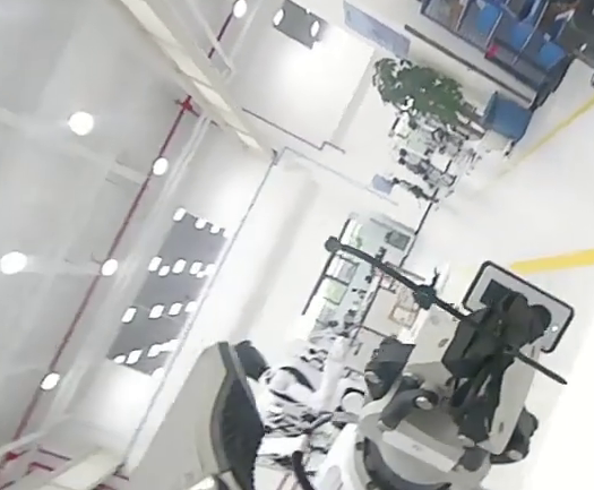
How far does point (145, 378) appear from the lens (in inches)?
292.95

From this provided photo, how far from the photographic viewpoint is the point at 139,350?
748.8cm

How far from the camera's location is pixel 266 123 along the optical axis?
7285mm

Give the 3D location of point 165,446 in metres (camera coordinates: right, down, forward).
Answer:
(-0.022, 0.038, 0.103)

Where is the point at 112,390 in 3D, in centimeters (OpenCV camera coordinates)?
(-217.8, 192.8, 749.2)

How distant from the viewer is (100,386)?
751.5cm

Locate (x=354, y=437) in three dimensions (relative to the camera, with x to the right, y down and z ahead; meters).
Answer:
(0.035, 0.121, 0.313)

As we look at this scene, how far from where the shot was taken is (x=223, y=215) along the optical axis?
7380mm

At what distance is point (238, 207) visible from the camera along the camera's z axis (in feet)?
24.13

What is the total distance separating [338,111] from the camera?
702.5 cm

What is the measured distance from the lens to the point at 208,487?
87mm

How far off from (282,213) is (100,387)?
10.462ft

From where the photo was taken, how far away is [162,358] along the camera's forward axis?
745.5 centimetres
